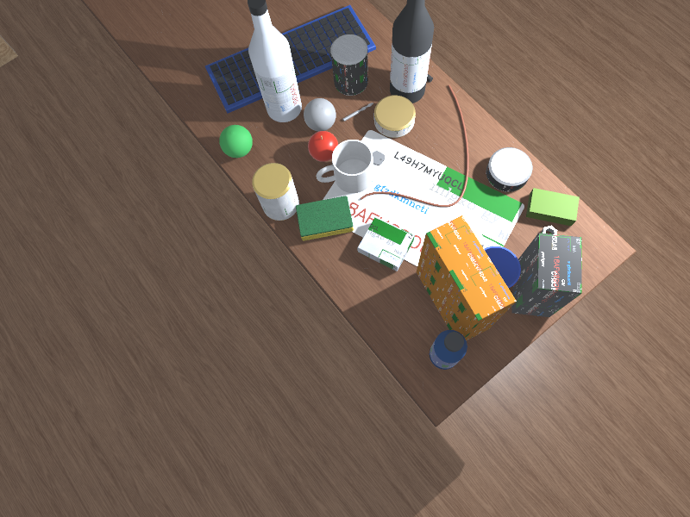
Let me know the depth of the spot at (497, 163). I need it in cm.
109.2 centimeters
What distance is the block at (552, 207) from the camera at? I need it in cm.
106.5 centimeters
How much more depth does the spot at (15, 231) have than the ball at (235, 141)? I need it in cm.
94.4 centimeters
